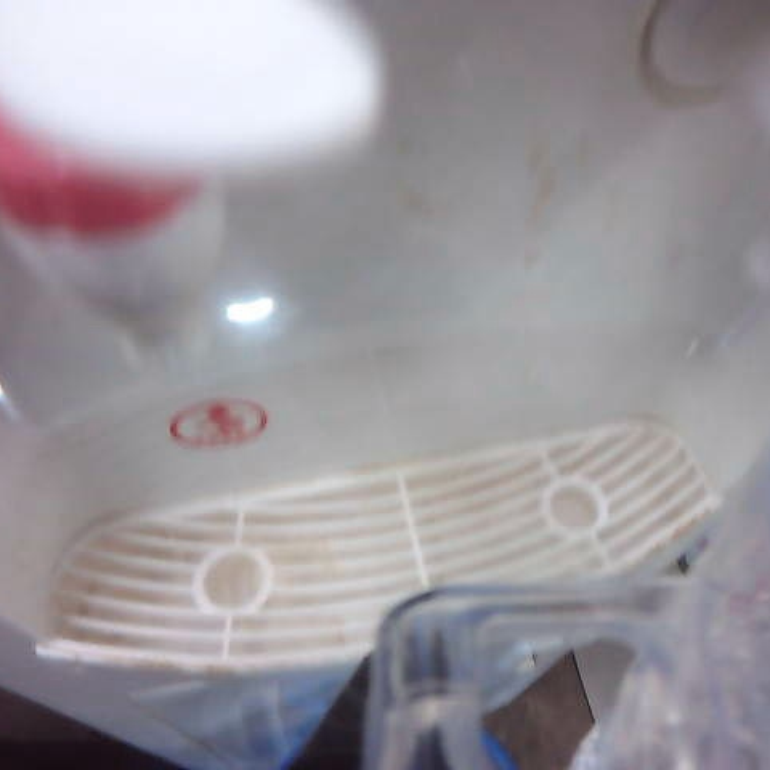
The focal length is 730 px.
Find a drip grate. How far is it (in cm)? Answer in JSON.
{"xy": [384, 538], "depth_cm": 25.4}
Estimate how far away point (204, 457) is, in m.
0.226
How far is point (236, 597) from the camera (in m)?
0.238
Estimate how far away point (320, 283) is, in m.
0.170
